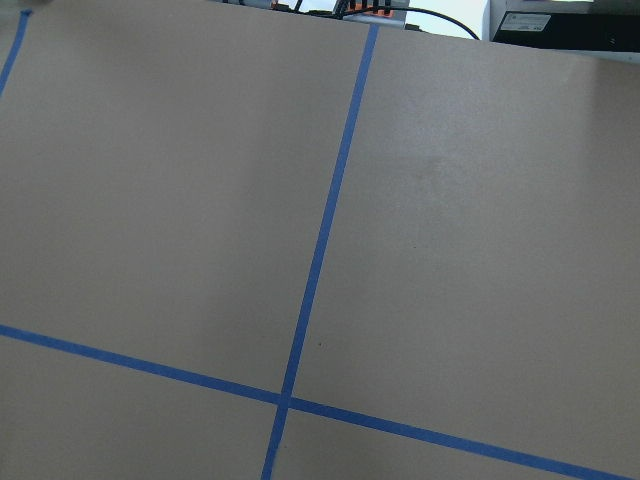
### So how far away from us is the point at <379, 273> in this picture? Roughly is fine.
45 cm from the camera.

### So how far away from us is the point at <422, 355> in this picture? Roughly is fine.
43 cm from the camera.

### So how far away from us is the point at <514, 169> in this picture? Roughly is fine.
46 cm from the camera.

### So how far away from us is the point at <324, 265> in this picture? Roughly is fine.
45 cm from the camera.

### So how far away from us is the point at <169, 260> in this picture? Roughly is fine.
47 cm from the camera.

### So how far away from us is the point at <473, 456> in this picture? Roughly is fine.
41 cm from the camera.

